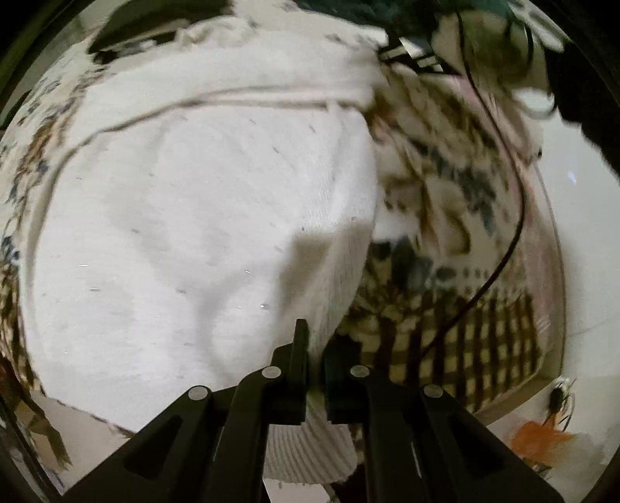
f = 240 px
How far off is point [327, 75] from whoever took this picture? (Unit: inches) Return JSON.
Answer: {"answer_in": 8.2}
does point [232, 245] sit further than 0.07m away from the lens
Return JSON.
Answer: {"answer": true}
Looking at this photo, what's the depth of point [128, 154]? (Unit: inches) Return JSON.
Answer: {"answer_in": 6.2}
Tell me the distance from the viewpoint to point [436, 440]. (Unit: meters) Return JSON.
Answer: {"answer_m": 0.039}
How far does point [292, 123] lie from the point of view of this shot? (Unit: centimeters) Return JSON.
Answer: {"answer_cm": 18.4}
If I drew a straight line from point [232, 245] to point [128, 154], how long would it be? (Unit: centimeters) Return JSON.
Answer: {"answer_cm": 14.8}
